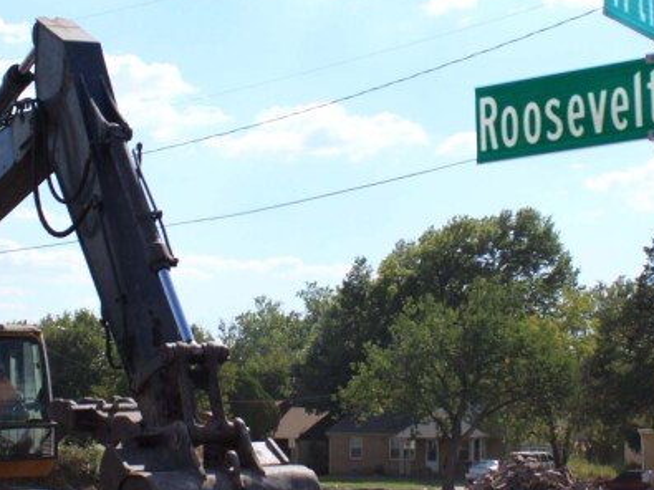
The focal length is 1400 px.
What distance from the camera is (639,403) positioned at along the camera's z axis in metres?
60.4

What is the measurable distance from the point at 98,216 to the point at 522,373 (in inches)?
1863

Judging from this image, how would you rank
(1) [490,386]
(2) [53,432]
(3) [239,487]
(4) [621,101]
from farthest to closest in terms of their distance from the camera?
(1) [490,386], (2) [53,432], (3) [239,487], (4) [621,101]

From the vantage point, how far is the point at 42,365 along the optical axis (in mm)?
16257

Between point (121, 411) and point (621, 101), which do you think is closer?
point (621, 101)

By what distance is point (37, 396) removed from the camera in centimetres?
1627

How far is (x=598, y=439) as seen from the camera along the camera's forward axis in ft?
236

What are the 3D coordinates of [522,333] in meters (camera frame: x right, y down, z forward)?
(8.09, 3.69, 58.48)

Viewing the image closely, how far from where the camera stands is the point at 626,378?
60.6 meters

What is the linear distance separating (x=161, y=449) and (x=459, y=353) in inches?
1880

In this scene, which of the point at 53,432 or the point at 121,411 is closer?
the point at 121,411

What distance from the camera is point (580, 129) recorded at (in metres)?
6.05

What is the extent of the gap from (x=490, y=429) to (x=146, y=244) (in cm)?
5575

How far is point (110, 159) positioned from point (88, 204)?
44 cm

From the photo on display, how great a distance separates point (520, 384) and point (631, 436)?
57.2 ft

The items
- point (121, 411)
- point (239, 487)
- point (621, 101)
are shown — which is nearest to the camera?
point (621, 101)

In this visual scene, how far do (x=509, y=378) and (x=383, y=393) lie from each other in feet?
17.6

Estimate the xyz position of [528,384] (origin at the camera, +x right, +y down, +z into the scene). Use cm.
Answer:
(841, 585, 5875)

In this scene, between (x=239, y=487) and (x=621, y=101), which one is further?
(x=239, y=487)

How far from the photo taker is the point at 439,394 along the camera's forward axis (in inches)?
2312

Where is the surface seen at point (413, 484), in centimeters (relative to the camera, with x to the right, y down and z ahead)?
(409, 1139, 6658)

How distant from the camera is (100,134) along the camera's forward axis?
12365 millimetres

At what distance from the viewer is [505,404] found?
59829mm
